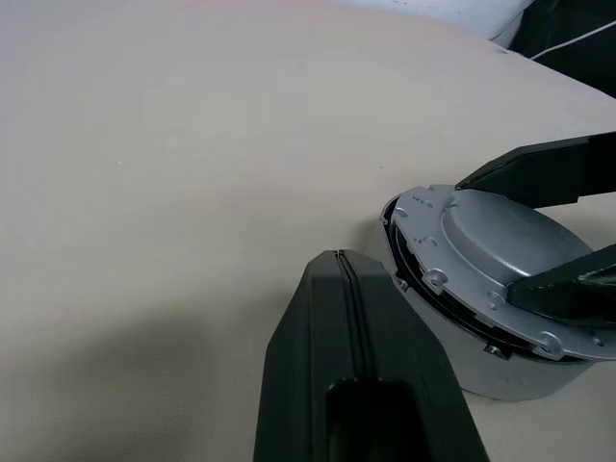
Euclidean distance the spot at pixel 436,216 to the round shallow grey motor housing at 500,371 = 2.3 in
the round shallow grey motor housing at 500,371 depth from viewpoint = 4.6 in
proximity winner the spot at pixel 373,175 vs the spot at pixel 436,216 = The spot at pixel 436,216
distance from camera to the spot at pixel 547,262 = 4.8 in
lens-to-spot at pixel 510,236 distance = 5.2 in
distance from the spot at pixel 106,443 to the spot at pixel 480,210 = 5.7 in
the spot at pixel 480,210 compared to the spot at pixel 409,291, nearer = The spot at pixel 409,291
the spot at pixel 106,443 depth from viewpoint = 3.9 in
